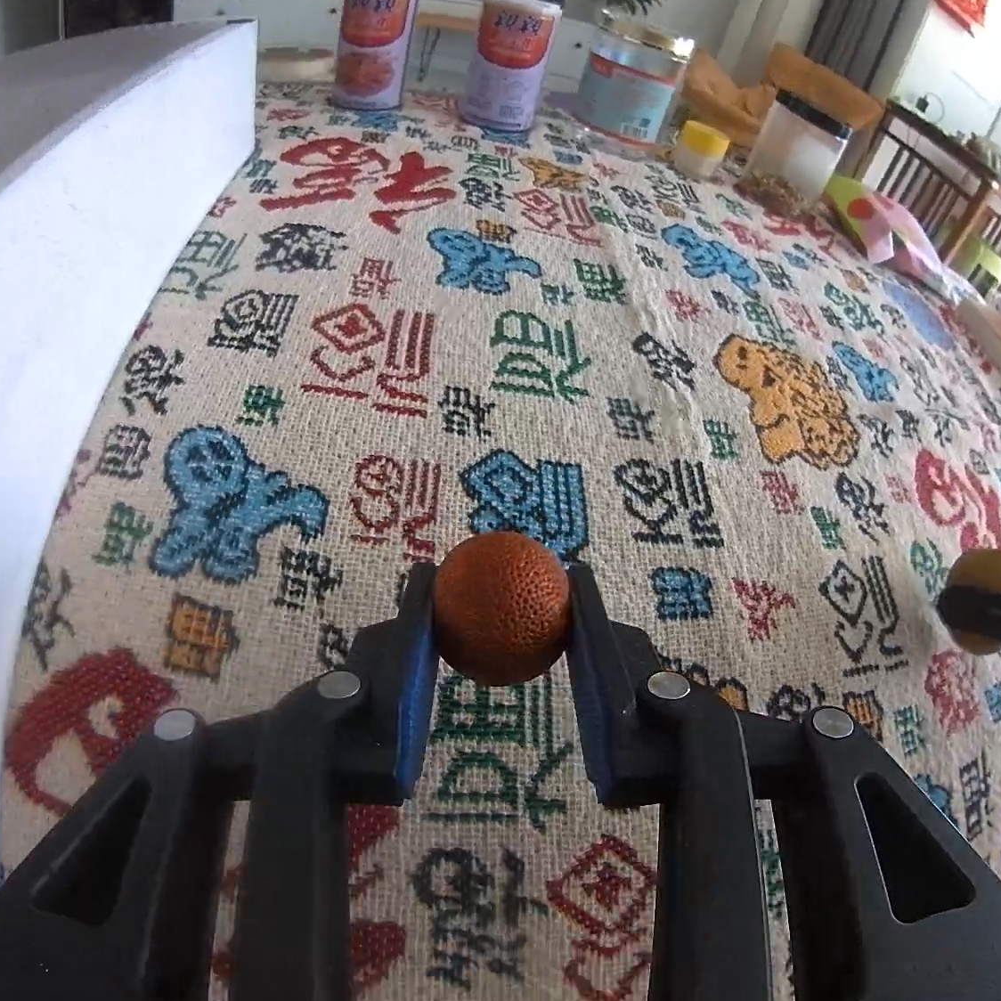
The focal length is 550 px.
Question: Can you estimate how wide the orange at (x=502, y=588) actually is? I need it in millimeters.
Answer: 26 mm

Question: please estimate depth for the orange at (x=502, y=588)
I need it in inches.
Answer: 4.0 in

